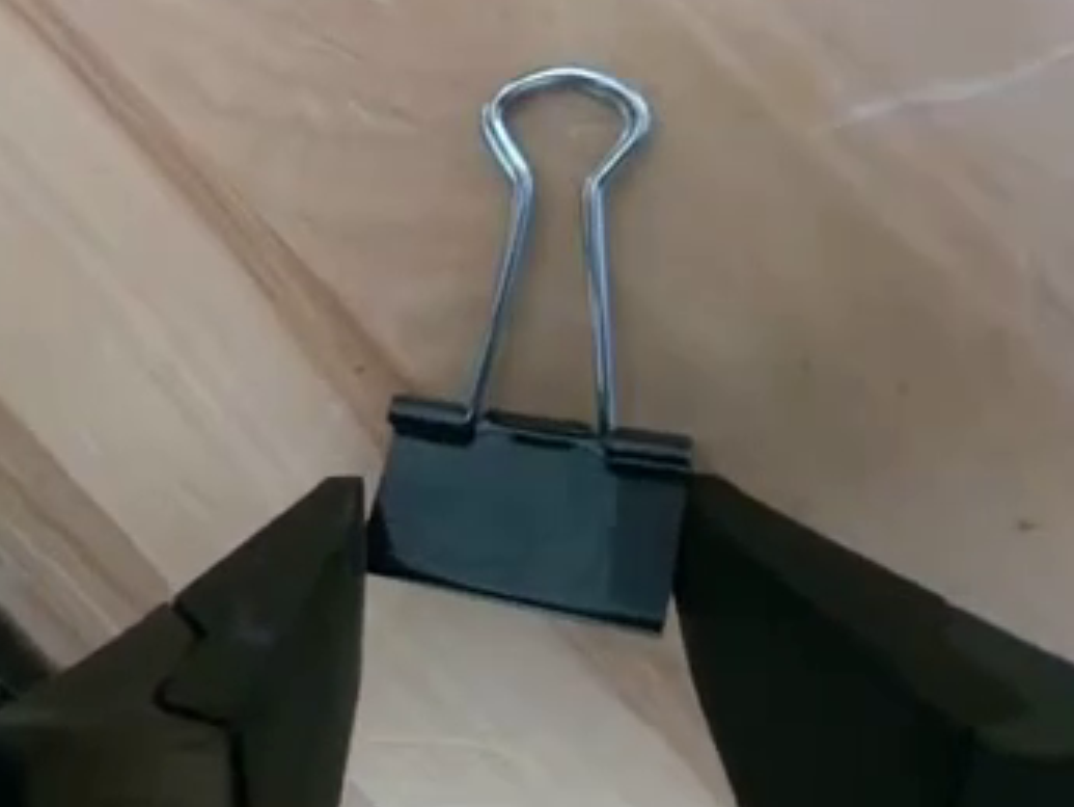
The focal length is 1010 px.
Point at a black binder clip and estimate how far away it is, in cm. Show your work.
Pixel: (530, 518)
Opposite edges: (515, 600), (603, 72)
Span in the image = √((603 − 515)² + (600 − 72)²) = 535 px
Physical span ≈ 5.5 cm
Depth = focal length × physical span / span in the image = 1010 × 5.5 / 535 = 10.4 cm
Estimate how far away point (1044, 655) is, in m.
0.066
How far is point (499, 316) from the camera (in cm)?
10.9
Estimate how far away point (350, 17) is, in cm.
10.6
